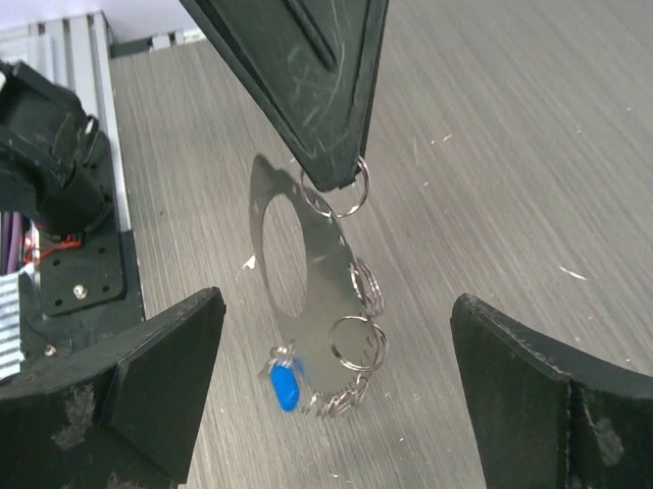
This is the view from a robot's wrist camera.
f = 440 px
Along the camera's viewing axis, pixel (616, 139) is 0.463m out.
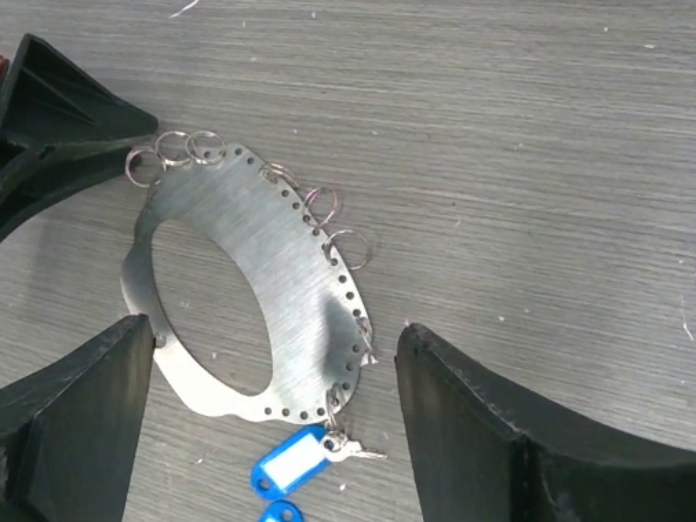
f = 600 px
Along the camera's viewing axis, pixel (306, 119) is 0.333m out.
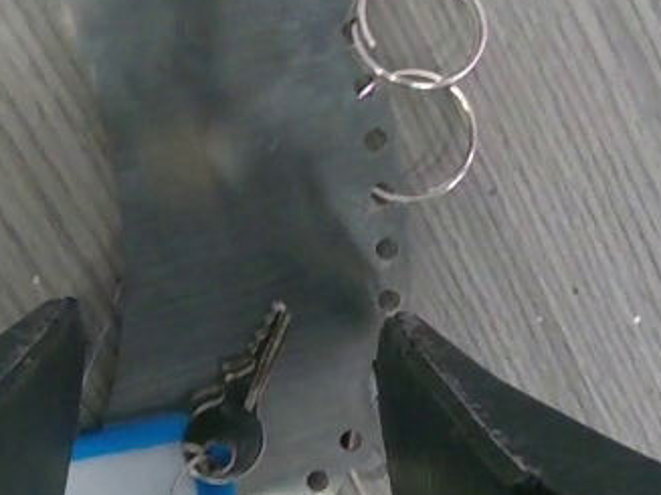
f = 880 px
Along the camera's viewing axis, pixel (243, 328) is 0.158m out.
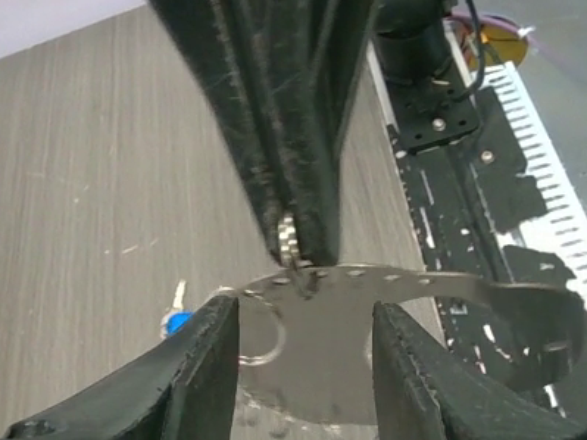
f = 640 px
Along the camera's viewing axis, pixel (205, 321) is 0.126m out.
